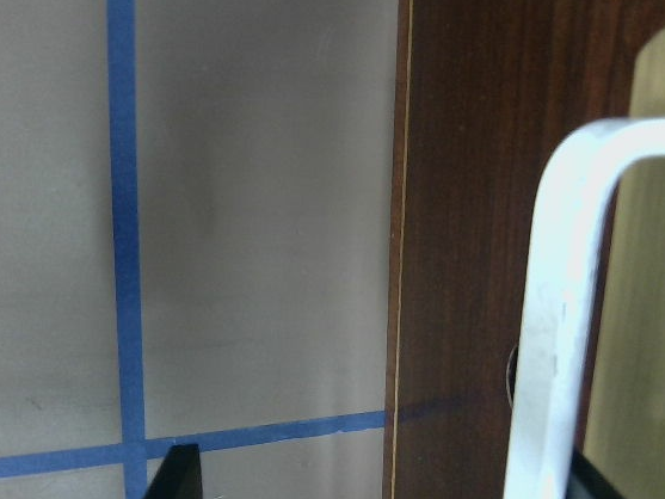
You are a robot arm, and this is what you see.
**Depth estimate for point [430, 245], please. Tell me briefly.**
Point [430, 245] appears at a camera distance of 24.0 cm.

**Depth of point [656, 336] from the viewer? Tell me briefly.**
Along the camera's viewing axis, point [656, 336] is 12.9 cm out.

**Between point [188, 216] and point [388, 394], how much farther out is the latter? Tell me briefly.**
Point [388, 394] sits deeper in the scene than point [188, 216], by 5.1 cm.

